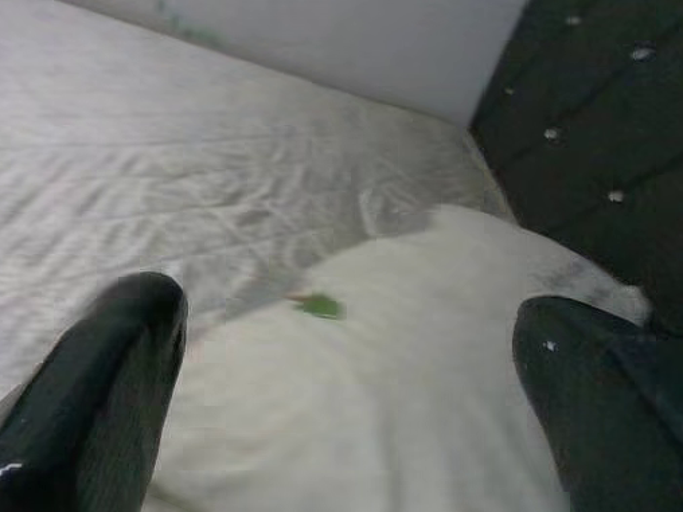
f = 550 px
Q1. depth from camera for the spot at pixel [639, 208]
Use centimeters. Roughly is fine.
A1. 79

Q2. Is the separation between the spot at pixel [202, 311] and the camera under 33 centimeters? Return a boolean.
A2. false

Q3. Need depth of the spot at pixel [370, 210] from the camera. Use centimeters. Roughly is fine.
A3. 95

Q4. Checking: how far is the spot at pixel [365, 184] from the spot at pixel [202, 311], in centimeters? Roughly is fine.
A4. 49

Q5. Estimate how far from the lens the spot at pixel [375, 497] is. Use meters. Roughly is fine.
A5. 0.34

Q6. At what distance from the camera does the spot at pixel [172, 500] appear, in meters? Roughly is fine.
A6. 0.41

